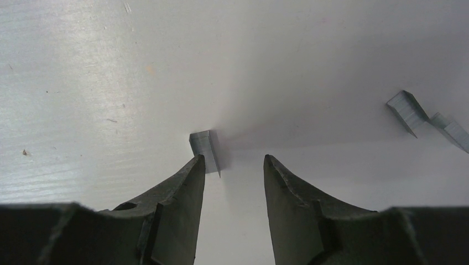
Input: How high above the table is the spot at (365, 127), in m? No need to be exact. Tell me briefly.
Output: Its height is 0.00 m.
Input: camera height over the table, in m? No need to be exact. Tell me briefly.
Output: The camera is at 0.13 m.
